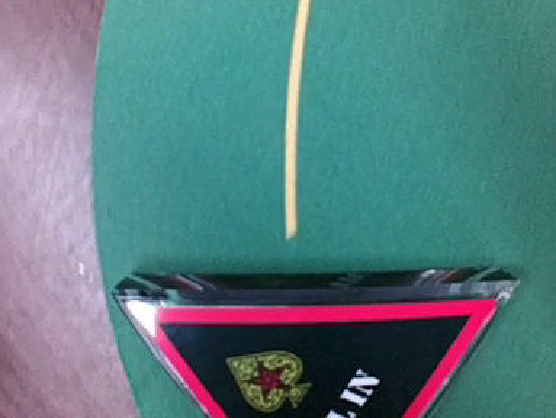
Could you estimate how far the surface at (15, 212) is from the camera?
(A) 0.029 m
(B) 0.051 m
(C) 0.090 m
C
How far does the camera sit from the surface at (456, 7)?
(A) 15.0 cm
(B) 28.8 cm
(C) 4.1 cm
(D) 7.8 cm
D
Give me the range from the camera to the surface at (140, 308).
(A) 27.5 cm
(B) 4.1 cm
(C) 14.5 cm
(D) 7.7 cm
D
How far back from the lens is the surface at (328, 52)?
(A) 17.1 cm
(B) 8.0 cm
B
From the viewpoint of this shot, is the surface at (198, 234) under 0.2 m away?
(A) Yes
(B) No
A
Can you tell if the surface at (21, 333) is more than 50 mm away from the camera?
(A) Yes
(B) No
A
